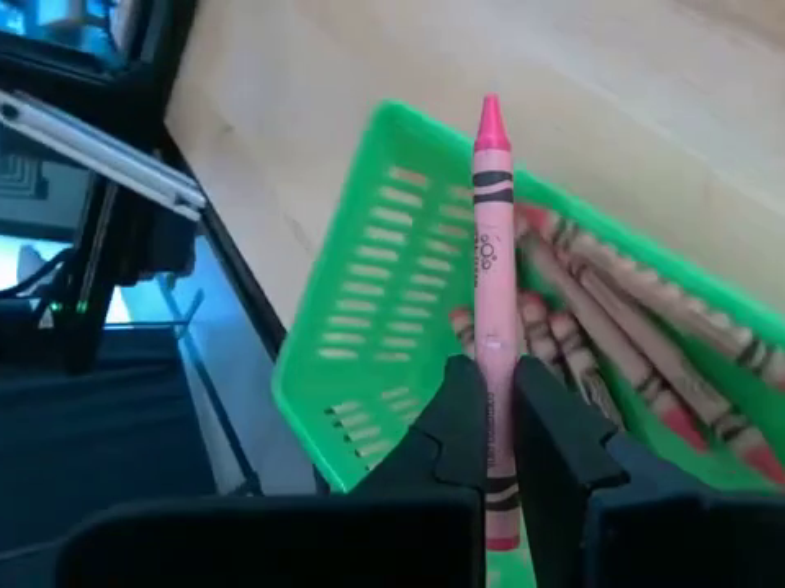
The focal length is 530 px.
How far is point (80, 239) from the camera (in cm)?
46.7
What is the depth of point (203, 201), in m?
0.367
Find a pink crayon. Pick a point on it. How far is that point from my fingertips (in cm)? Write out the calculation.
Where the fingertips would meet: at (510, 384), depth ≈ 10.9 cm
Pink crayon: at (493, 278), depth ≈ 10.5 cm
Forward = object depth − fingertip depth = 10.5 − 10.9 = -0.4 cm
Right of the fingertips ≈ -0.4 cm
Down from the fingertips ≈ -2.2 cm
Straight-line distance = √(forward² + right² + down²) = √((-0.4)² + (-0.4)² + (-2.2)²) = 2.3 cm
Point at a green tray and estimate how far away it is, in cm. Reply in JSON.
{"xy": [368, 329], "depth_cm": 19.6}
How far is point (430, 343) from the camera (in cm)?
21.4
